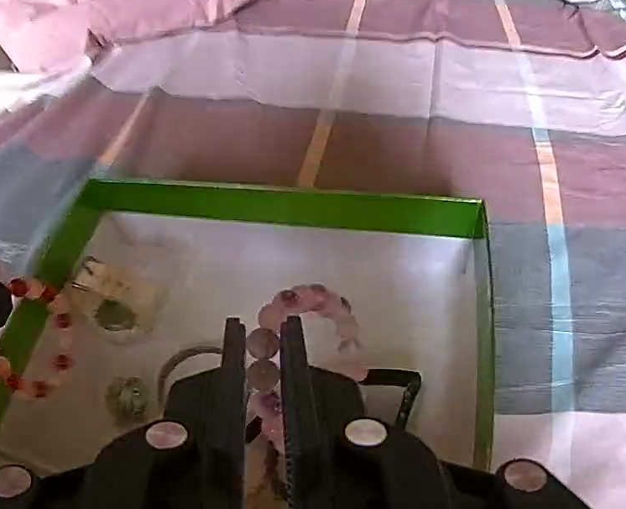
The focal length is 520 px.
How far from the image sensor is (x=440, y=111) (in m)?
0.468

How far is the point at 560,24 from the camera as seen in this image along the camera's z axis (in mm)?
560

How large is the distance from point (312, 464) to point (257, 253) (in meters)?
0.302

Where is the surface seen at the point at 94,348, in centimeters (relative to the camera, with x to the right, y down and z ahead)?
(-15.1, 6.9, 33.4)

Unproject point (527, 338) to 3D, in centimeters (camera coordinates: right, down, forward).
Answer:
(14.1, 5.7, 31.6)

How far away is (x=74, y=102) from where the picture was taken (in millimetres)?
507

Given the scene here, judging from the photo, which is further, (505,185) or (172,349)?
(505,185)

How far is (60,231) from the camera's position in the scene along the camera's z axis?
315 millimetres

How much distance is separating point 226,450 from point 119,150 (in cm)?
44.7

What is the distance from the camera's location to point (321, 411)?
8.8 centimetres

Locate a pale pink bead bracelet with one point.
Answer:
[325,305]

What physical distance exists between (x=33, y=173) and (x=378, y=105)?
1.145ft

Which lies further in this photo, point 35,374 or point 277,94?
point 277,94

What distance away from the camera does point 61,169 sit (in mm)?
458

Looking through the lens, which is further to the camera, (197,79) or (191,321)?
(197,79)

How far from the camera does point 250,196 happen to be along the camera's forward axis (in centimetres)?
32.7

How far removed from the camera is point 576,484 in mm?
253

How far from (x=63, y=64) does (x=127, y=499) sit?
589mm

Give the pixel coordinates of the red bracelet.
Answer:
(35,358)
